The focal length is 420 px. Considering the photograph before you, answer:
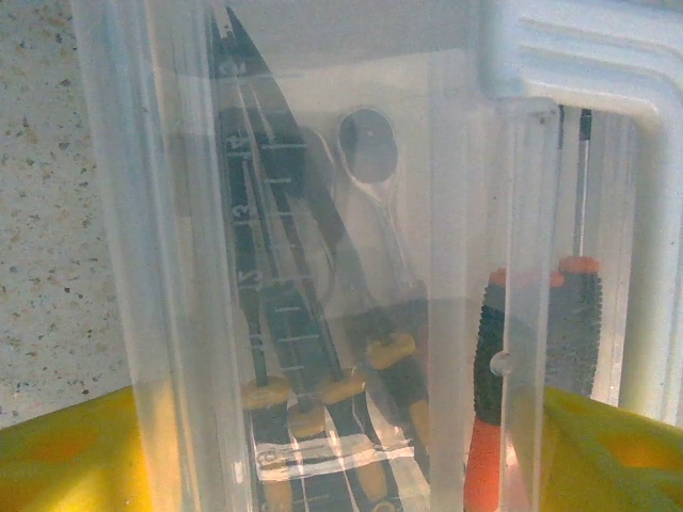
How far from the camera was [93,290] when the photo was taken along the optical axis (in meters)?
0.170

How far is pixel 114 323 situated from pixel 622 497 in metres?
0.179

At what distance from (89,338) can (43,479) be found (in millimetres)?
133

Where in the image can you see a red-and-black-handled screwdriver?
(571,342)

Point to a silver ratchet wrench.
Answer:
(368, 160)

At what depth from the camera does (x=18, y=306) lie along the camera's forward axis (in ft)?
0.533

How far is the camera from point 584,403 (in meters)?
0.080

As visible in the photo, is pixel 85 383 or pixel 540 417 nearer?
pixel 540 417

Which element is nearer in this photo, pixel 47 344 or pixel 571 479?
pixel 571 479

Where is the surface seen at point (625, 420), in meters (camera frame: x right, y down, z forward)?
(0.050, 0.029, 0.072)

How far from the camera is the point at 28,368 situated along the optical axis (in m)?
0.167

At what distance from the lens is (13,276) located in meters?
0.160

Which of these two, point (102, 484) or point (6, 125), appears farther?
point (6, 125)

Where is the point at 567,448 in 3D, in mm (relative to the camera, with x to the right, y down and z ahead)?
(41, 35, 74)

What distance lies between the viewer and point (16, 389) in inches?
6.57

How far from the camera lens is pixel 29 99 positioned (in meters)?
0.153

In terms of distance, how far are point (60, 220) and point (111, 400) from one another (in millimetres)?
114

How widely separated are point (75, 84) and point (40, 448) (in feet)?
0.460

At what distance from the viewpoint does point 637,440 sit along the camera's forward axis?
0.225 feet
